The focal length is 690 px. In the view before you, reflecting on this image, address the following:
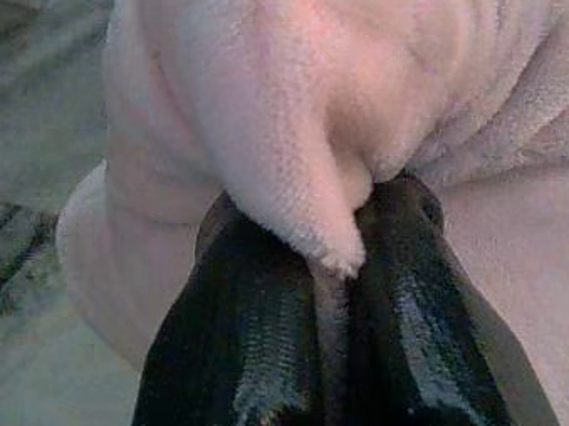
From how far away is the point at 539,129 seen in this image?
0.103 m

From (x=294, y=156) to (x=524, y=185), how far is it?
5.7 cm

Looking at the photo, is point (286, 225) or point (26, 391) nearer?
point (286, 225)

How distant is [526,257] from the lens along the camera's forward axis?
10.7 cm

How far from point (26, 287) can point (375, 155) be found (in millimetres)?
650

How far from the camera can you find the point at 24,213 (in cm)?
66.9

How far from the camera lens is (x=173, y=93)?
8.1 centimetres

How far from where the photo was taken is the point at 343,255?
0.220ft

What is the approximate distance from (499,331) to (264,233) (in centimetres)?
2.4

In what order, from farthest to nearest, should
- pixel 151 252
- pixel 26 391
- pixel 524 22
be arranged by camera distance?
pixel 26 391 → pixel 151 252 → pixel 524 22

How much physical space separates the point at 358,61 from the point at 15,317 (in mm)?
659

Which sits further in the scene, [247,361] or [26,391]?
[26,391]

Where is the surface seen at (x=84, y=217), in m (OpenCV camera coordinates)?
(-0.045, 0.001, 0.154)

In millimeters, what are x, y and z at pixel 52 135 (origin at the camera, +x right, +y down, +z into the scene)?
(-232, -80, 676)

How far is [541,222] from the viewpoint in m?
0.108

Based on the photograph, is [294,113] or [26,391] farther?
[26,391]

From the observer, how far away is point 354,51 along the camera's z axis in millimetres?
71

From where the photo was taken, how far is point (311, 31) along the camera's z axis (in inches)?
2.66

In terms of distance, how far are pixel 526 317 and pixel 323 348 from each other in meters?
0.048

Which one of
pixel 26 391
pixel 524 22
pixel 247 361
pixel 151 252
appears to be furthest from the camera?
pixel 26 391

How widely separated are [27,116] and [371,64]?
2.181 ft

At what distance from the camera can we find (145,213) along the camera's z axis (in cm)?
11.7

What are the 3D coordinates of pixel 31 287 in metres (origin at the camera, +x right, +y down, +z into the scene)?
(-0.246, 0.072, 0.666)
